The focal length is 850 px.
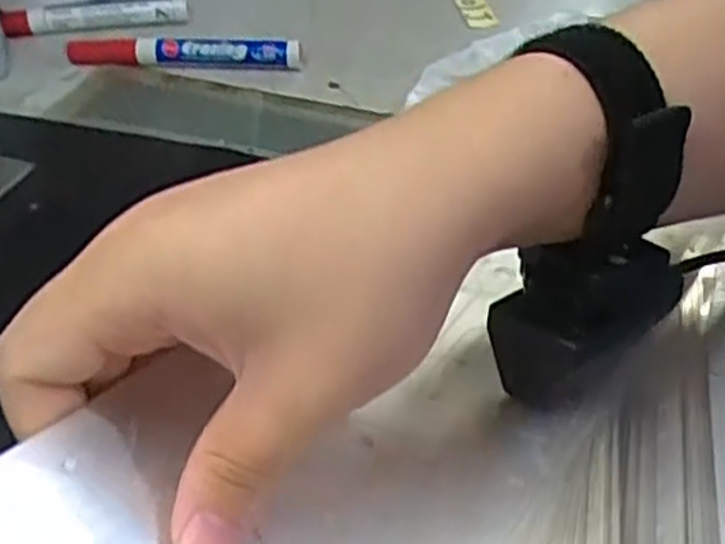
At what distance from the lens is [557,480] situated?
0.810 feet

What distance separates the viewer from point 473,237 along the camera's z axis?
206mm

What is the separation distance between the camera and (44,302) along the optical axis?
0.202m

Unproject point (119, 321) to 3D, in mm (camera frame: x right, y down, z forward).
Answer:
(-56, 12, 202)

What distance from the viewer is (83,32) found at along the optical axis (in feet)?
1.837

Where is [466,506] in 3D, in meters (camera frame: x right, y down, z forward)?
(0.030, 0.067, 0.241)

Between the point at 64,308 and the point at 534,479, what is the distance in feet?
0.453

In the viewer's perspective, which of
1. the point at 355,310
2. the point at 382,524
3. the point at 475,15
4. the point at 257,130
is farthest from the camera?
the point at 475,15

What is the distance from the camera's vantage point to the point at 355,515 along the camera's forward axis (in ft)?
0.782

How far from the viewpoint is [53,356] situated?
204mm

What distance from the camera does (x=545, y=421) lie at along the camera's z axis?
263 mm

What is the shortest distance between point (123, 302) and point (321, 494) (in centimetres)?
8.2

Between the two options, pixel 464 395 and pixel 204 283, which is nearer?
pixel 204 283

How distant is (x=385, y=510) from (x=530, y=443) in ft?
0.167

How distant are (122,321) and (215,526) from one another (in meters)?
0.057

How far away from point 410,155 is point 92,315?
0.278ft

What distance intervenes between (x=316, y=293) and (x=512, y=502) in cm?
9.2

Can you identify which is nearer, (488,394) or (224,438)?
(224,438)

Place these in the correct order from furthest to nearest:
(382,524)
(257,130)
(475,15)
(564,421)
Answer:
(475,15) → (257,130) → (564,421) → (382,524)

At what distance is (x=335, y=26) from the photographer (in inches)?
21.39

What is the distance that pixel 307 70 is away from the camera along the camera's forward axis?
1.690ft

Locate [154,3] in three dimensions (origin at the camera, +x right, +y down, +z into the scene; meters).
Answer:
(-0.133, -0.172, 0.558)

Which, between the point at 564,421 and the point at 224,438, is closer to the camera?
the point at 224,438
